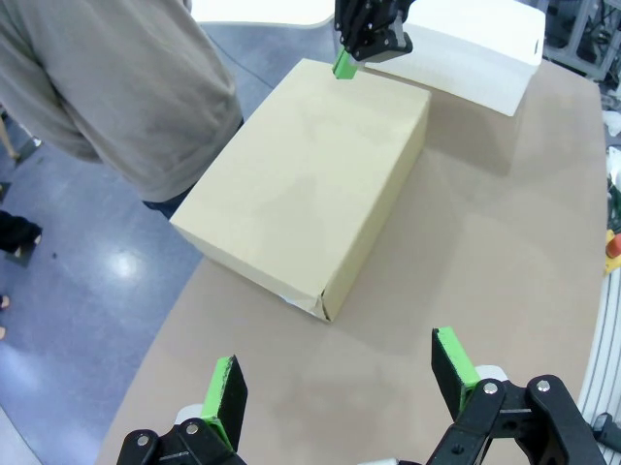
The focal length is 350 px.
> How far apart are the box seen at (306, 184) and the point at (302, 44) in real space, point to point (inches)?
approx. 88.9 in
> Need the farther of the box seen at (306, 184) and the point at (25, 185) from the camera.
the point at (25, 185)
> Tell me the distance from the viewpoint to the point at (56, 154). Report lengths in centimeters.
approx. 204.8 cm
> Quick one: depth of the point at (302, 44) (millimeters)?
approx. 2184 mm
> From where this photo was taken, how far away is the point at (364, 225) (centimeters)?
approx. 38.6 cm
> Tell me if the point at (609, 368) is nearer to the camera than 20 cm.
no
